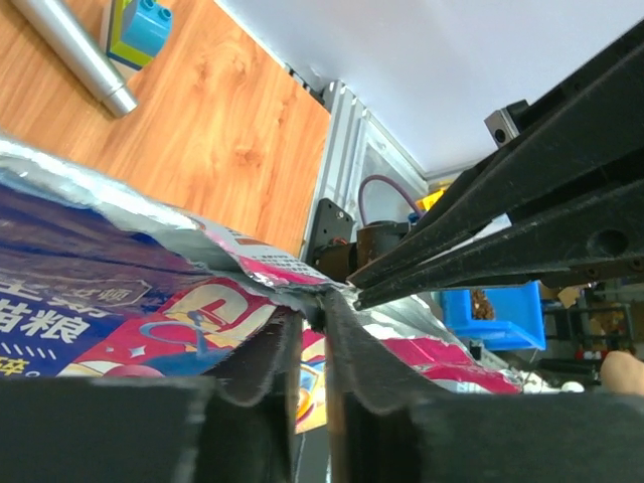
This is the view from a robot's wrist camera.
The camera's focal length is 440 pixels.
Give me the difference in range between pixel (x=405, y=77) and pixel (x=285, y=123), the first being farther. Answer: 3.6 inches
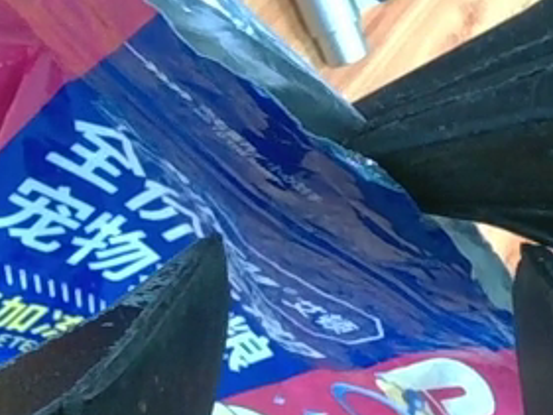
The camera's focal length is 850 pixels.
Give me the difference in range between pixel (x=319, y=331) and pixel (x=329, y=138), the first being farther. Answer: 2.0 inches
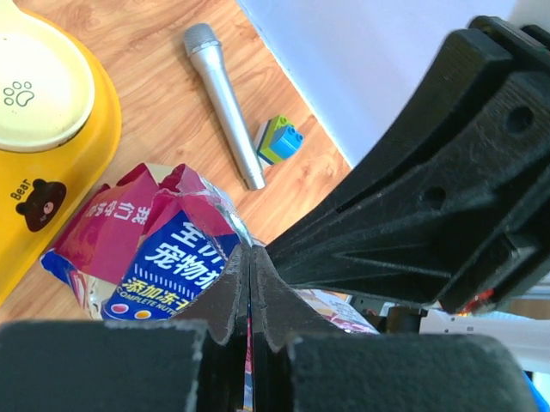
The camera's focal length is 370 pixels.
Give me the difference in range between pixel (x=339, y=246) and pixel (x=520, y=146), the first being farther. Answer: 1.6 inches
